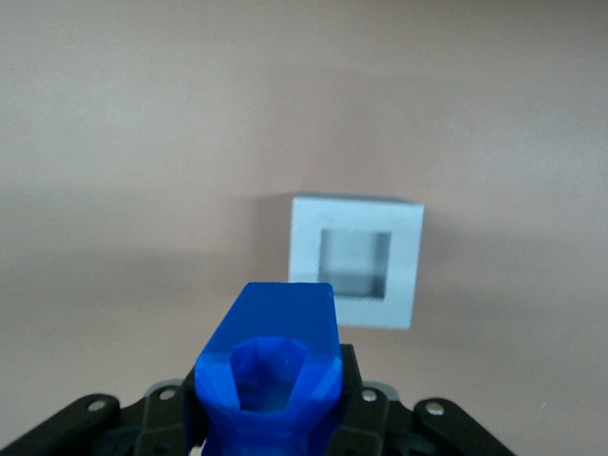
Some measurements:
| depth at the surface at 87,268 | 34cm |
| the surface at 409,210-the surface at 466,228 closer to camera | the surface at 409,210 |
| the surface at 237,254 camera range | 34cm |
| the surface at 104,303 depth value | 34cm |
